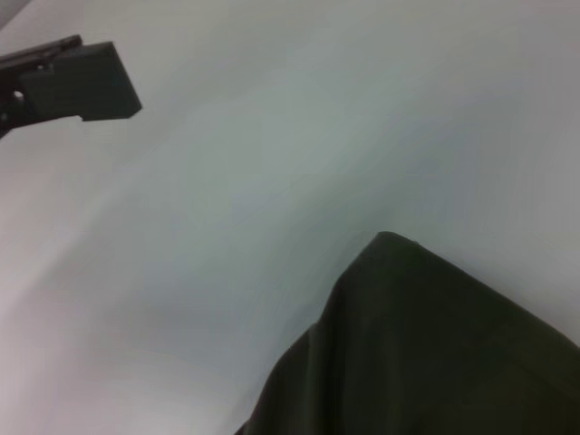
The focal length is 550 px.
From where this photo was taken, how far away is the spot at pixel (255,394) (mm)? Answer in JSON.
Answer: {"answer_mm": 313}
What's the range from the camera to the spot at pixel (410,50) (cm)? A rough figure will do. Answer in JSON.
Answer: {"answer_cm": 40}
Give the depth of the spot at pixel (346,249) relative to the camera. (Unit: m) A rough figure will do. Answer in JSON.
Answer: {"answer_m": 0.34}
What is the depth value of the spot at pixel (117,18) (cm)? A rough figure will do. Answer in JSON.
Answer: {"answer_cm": 54}
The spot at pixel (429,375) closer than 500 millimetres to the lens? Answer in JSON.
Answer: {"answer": true}
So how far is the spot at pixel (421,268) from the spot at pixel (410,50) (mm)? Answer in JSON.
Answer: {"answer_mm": 194}
